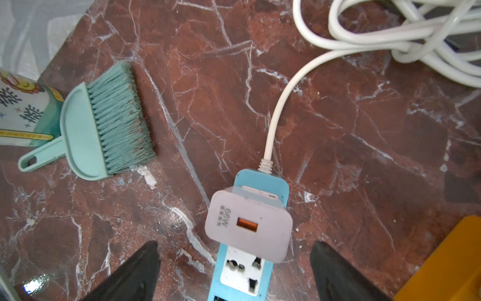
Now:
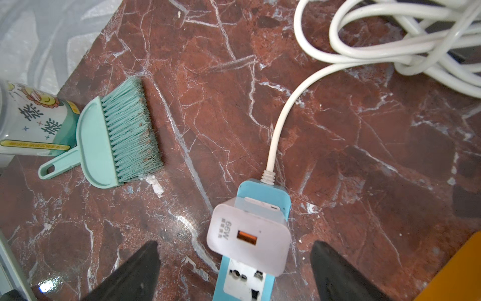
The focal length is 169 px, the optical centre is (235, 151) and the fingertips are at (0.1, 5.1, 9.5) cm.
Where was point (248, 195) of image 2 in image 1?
[246, 184]
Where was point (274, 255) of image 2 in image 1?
[275, 242]
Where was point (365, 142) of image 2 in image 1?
[362, 130]
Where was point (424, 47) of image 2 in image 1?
[422, 32]
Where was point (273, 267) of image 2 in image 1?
[274, 254]
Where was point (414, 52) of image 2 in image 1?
[413, 38]
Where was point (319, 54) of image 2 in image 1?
[318, 40]
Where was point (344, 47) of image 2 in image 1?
[344, 32]
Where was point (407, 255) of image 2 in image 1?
[400, 241]
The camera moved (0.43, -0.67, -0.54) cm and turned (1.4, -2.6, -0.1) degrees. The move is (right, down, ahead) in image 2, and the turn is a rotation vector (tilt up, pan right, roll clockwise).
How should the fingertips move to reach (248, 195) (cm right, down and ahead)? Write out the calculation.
Match in image 1: (246, 184)
Lens distortion: small
With the camera's turn undone = (246, 184) rotated by (-1.4, 2.6, 0.1) degrees = (254, 188)
Parallax in y = 188 - 195 = -7 px, too small to triangulate
Estimated depth ≈ 15.6 cm
Right of the camera ≈ 1.3 cm
Down from the camera ≈ 3.7 cm
From the fingertips = (right, down, depth) - fingertips = (1.3, 3.7, 15.6) - (0.1, 5.1, 9.5) = (1.2, -1.4, 6.1) cm
Between the fingers? no
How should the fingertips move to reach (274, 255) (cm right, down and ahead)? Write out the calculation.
Match in image 1: (275, 242)
Lens distortion: small
With the camera's turn undone = (275, 242) rotated by (-1.4, 2.6, 0.1) degrees = (284, 249)
Parallax in x = 284 - 274 = 10 px
Pixels from centre = 284 - 235 = 49 px
Depth = (focal length · move right - pixels from centre · move ahead) / parallax = (169 · 0.43 - 49 · (-0.54)) / 10 = (72.67 - (-26.46)) / 10 = 99.13 / 10 = 9.9 cm
Right of the camera ≈ 2.3 cm
Down from the camera ≈ 5.7 cm
From the fingertips = (right, down, depth) - fingertips = (2.3, 5.7, 9.9) - (0.1, 5.1, 9.5) = (2.2, 0.6, 0.4) cm
Between the fingers? maybe
